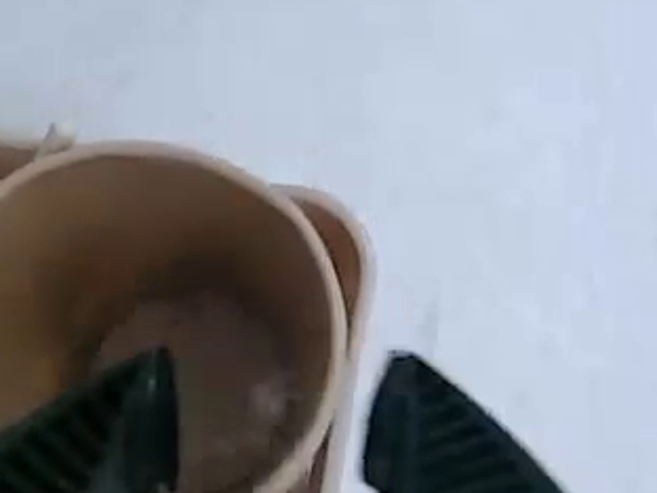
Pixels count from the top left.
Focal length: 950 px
[request] How much distance separates the camera from the surface at [239, 184]? A rough figure will do.
[reply] 7 inches
[request] Work out how far the surface at [441, 361] is from the camera's viewpoint. A rough figure will do.
[reply] 13 inches
[request] Where along the depth axis is the surface at [310, 232], counting from the camera? A rough figure will do.
[reply] 7 inches
[request] Depth reading at the surface at [222, 49]? A rough figure will do.
[reply] 14 inches
[request] How far do you reckon the surface at [239, 184] is from the surface at [222, 49]? A rough figure will do.
[reply] 8 inches
[request] Range to the surface at [434, 277]? A rough figure will do.
[reply] 14 inches
[request] Where along the depth axis is the surface at [550, 230], counting from the camera? A rough figure will do.
[reply] 14 inches
